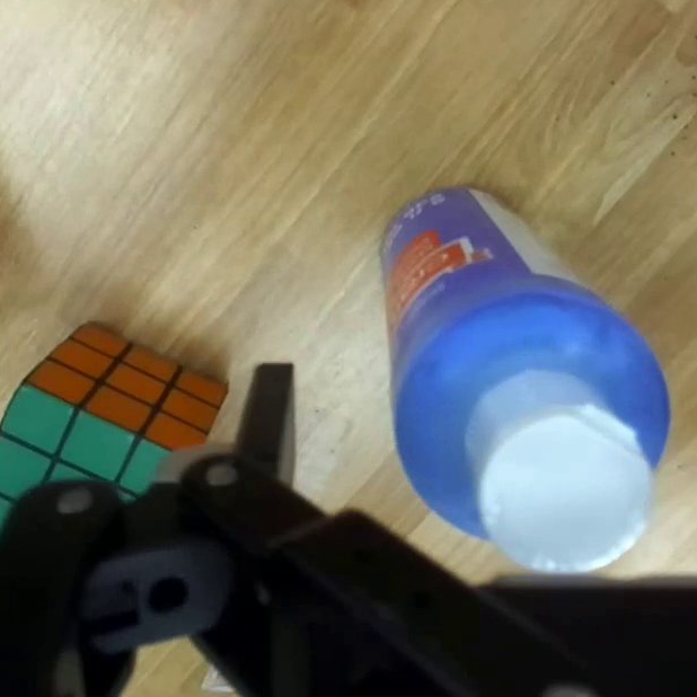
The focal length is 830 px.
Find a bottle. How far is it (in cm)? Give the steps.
Pixel: (529, 346)
Edges: (413, 488), (597, 294)
Span in the image = sqrt((597 - 413)**2 + (488 - 294)**2) = 267 px
Real span ~ 4.8 cm
Distance = focal length * real span / span in the image = 830 * 4.8 / 267 = 14.9 cm
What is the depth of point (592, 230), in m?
0.275
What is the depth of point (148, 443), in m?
0.233
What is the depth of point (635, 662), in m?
0.084
